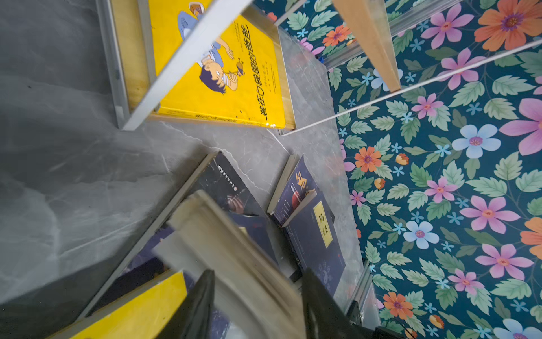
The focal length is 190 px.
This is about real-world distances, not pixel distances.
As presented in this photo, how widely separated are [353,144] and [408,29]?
361 millimetres

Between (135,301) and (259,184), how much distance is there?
0.718 ft

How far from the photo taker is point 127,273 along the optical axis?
0.16 metres

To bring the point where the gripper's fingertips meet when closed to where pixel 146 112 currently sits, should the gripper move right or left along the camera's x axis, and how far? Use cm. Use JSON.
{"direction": "left", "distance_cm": 9.1}

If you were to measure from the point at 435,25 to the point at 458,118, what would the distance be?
262mm

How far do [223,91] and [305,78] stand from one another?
15.55 inches

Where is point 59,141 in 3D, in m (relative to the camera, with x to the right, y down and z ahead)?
(-0.164, -0.024, 0.155)

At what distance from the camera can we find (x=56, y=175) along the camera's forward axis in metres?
0.15

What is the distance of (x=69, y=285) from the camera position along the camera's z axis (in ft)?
0.48

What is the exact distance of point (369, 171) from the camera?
0.70 m

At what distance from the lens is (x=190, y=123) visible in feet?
0.81

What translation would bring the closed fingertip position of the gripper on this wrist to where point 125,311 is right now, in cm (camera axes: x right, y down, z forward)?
(-9.9, 4.6, 4.7)

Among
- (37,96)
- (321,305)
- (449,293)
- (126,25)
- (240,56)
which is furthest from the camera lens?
(449,293)

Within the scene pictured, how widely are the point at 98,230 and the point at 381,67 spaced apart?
28.6 cm

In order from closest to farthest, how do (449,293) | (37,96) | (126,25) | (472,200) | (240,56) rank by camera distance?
(37,96) → (126,25) → (240,56) → (472,200) → (449,293)

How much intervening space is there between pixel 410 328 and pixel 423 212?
1.304 ft

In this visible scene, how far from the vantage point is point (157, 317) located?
158 millimetres

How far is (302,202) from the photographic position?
39.3 cm

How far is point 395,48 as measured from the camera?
614 millimetres

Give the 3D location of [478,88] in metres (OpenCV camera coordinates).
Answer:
(0.588, -0.210, 0.512)

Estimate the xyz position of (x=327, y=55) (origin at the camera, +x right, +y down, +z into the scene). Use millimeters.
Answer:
(250, -404, 705)

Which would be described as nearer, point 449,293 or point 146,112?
point 146,112

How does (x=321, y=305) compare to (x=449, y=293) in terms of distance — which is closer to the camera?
(x=321, y=305)

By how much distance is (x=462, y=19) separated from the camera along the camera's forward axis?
518 mm

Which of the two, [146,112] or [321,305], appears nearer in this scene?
[321,305]

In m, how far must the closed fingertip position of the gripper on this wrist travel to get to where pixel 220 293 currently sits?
0.05

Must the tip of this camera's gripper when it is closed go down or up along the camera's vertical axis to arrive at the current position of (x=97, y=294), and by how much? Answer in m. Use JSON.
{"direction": "down", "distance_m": 0.043}
